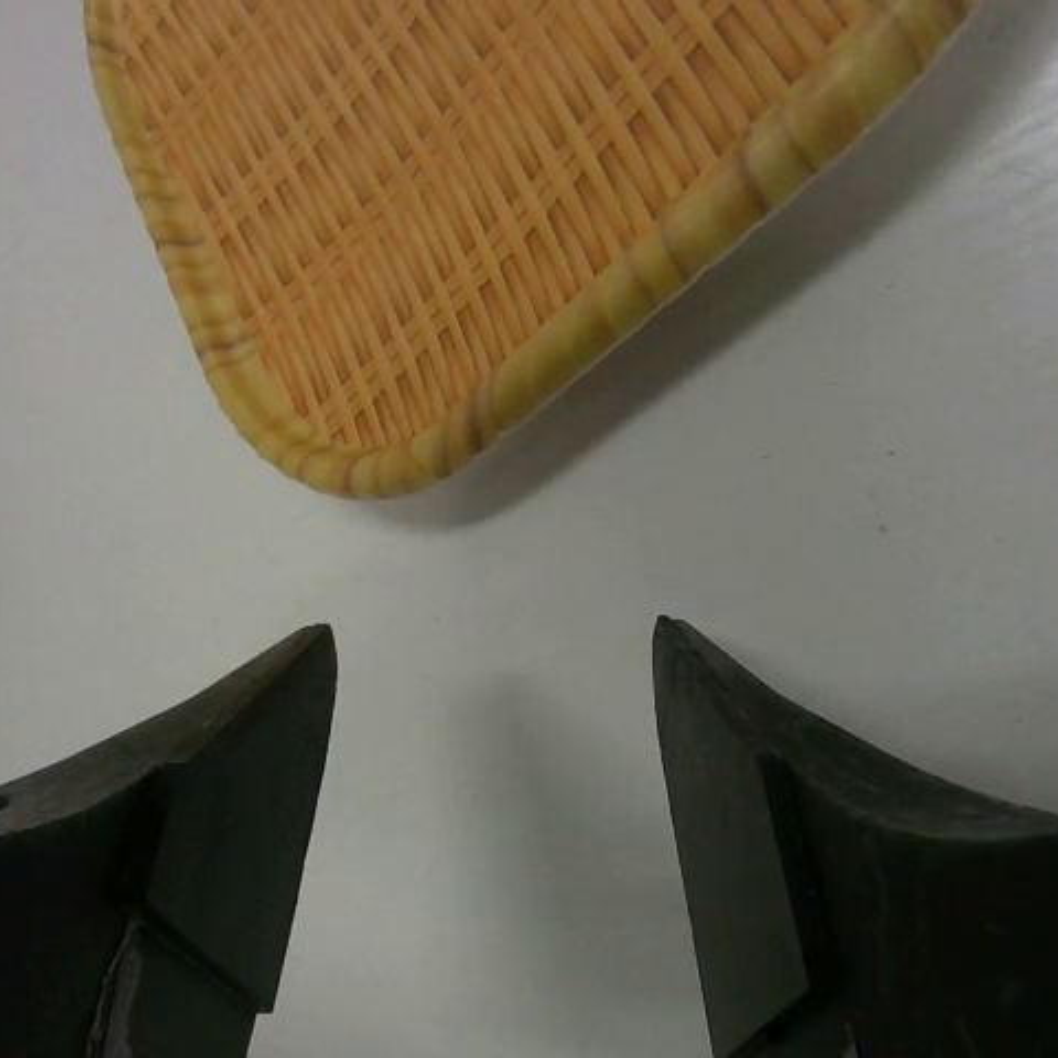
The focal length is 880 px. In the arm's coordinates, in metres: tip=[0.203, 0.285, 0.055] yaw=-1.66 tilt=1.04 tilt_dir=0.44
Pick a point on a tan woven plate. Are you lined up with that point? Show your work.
Tan woven plate: at (415, 203)
Spot straight below the gripper: (598, 627)
Error right in the picture ~ -0.032 m
Error up in the picture ~ 0.087 m
Picture right, in the arm's axes = (cos(yaw), sin(yaw)) = (cos(-1.66), sin(-1.66)) = (-0.089, -0.996)
Picture up, in the arm's axes = (-sin(yaw), cos(yaw)) = (0.996, -0.089)
Move = error right * picture right + error up * picture up = -0.032 * (-0.089, -0.996) + 0.087 * (0.996, -0.089) = (0.089, 0.024) m
Goal = tip + move = (0.203, 0.285) + (0.089, 0.024) = (0.292, 0.309) m
Length of the move = sqrt(0.089**2 + 0.024**2) = 0.092 m
Lined up (within 0.02 m)? 0.092 >= 0.02, so no
